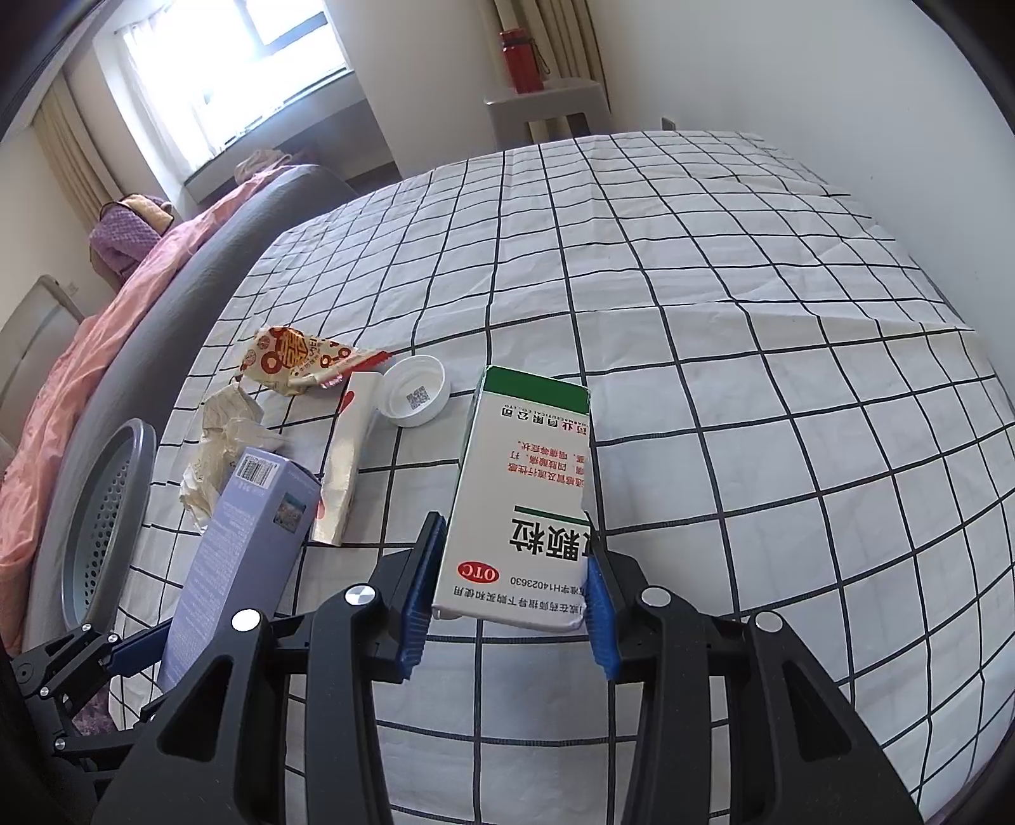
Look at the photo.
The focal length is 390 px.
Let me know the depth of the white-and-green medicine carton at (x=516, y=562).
Maybe 9 cm.
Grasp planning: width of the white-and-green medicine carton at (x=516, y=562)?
Somewhere near 3 cm.
